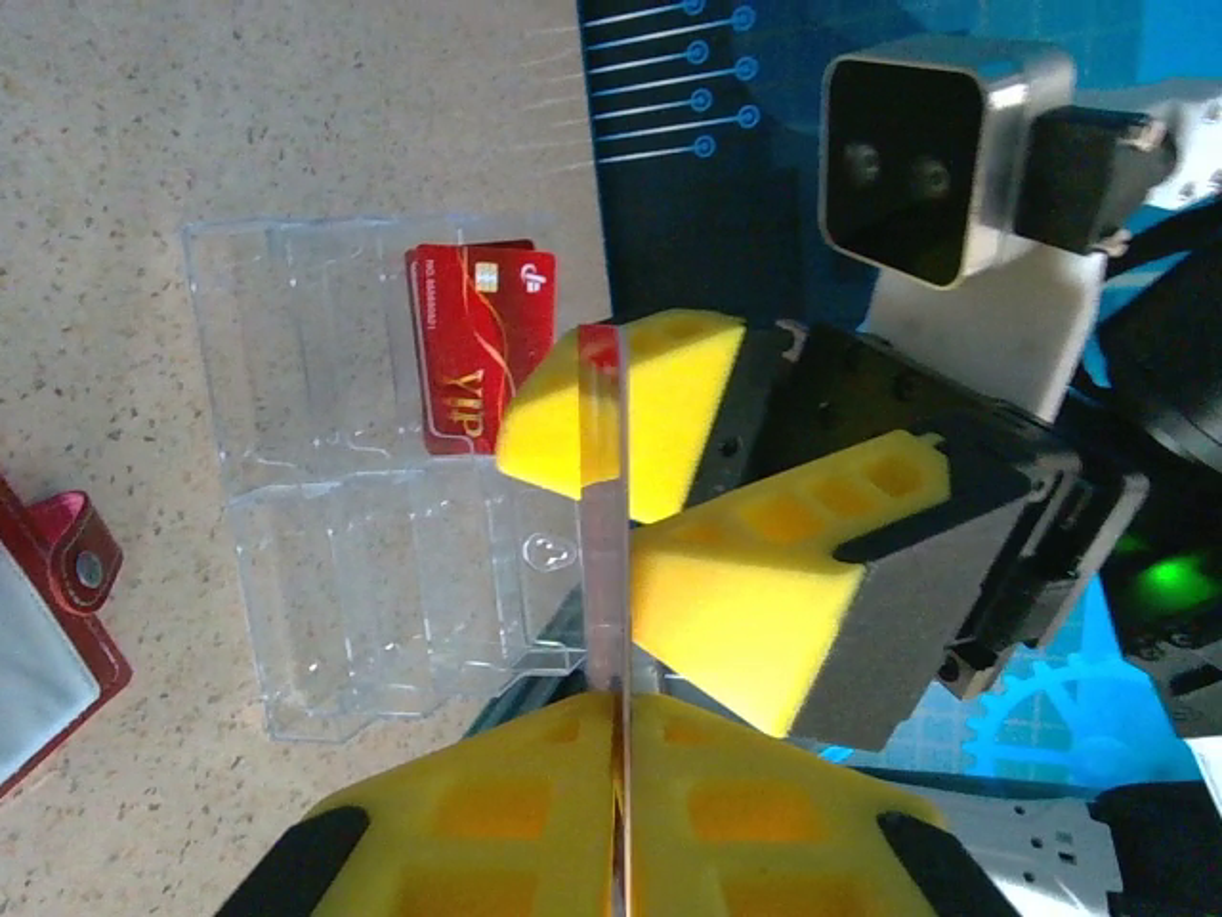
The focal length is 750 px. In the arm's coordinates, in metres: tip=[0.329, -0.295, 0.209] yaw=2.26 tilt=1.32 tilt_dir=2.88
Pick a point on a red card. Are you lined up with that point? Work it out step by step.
Red card: pixel (478, 344)
Where the gripper would land, going straight down: left of the image
Error right in the image ≈ 0.156 m
Error up in the image ≈ 0.102 m
Image right, in the arm's axes = (cos(yaw), sin(yaw)) = (cos(2.26), sin(2.26)) = (-0.636, 0.772)
Image up, in the arm's axes = (-sin(yaw), cos(yaw)) = (-0.772, -0.636)
Move = error right × image right + error up × image up = 0.156 × (-0.636, 0.772) + 0.102 × (-0.772, -0.636) = (-0.178, 0.056) m
Target = tip + move = (0.329, -0.295) + (-0.178, 0.056) = (0.151, -0.239) m
Distance to move = √((-0.178)² + 0.056²) = 0.187 m
Lined up (within 0.02 m)? 0.187 ≥ 0.02, so no
